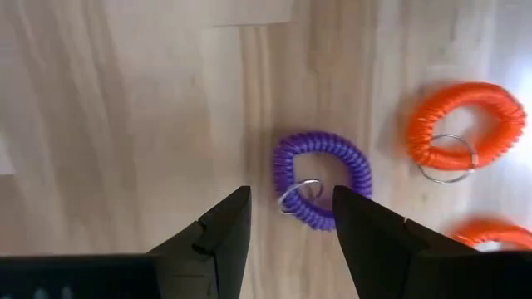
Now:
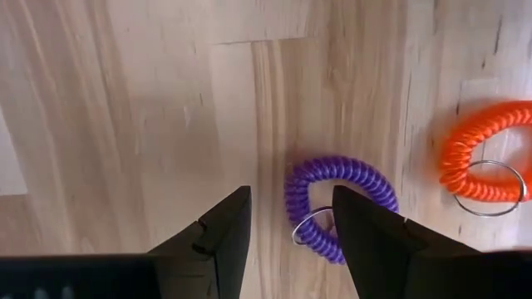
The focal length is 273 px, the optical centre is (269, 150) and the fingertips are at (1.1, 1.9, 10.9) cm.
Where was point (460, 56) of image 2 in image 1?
[422, 45]
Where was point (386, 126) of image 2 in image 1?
[360, 105]
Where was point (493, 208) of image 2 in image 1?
[451, 175]
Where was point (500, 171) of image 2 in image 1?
[456, 143]
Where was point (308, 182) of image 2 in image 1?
[293, 155]
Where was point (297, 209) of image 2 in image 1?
[282, 180]
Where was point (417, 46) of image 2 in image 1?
[387, 35]
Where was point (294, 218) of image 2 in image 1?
[280, 188]
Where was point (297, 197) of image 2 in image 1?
[282, 168]
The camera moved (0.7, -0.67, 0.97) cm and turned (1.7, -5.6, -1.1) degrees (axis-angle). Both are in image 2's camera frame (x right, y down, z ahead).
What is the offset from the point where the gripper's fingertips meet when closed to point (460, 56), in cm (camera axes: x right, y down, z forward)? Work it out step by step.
In image 1: (422, 45)
Lens distortion: small
Corrected for the turn = (422, 45) rotated by (-1.7, 5.6, 1.1) degrees = (459, 51)
Parallax in y = 51 - 56 = -5 px, too small to triangulate
Depth by eye ≈ 10.6 cm
Right of the camera = (x - centre x) · depth / focal length = (460 - 269) · 10.6 / 273 = 7.4 cm
Down from the camera = (y - centre y) · depth / focal length = (56 - 150) · 10.6 / 273 = -3.6 cm
From the fingertips = (right, down, depth) - fingertips = (7.4, -3.6, 10.6) - (1.1, 1.9, 10.9) = (6.3, -5.5, -0.3) cm
Would closing now pinch that exact spot? no
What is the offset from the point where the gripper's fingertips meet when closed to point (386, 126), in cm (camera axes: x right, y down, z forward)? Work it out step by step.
In image 1: (360, 105)
Lens distortion: small
Corrected for the turn = (360, 105) rotated by (-1.7, 5.6, 1.1) degrees = (391, 114)
Parallax in y = 114 - 126 = -12 px
Pixels from centre = 114 - 150 = -36 px
Depth = (focal length · move down - pixels from centre · move ahead) / parallax = (273 · (-0.67) - (-36) · 0.97) / (-12) = (-182.91 - (-34.92)) / (-12) = -147.99 / (-12) = 12.3 cm
Right of the camera = (x - centre x) · depth / focal length = (386 - 269) · 12.3 / 273 = 5.3 cm
Down from the camera = (y - centre y) · depth / focal length = (126 - 150) · 12.3 / 273 = -1.1 cm
From the fingertips = (right, down, depth) - fingertips = (5.3, -1.1, 12.3) - (1.1, 1.9, 10.9) = (4.2, -3.0, 1.4) cm
Would closing now pinch that exact spot? no
